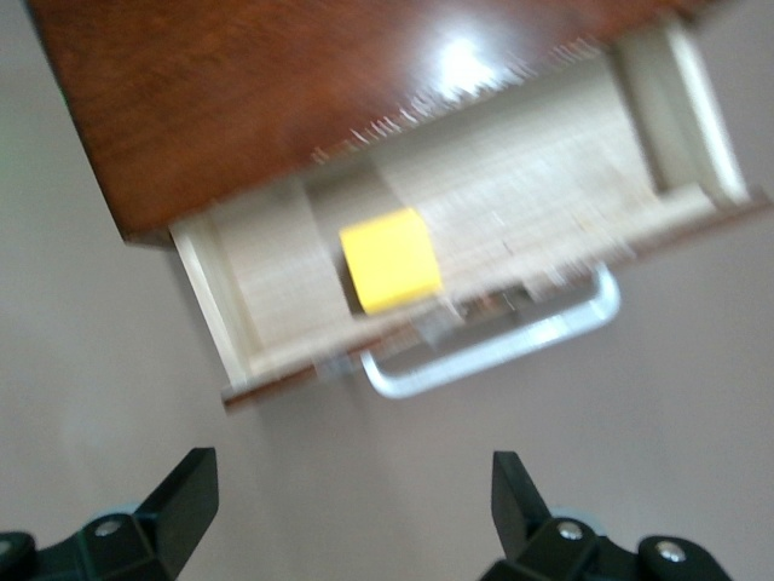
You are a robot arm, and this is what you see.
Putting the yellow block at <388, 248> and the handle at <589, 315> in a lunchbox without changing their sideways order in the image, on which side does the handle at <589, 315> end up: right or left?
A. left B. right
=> B. right
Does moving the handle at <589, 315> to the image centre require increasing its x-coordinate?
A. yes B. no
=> B. no
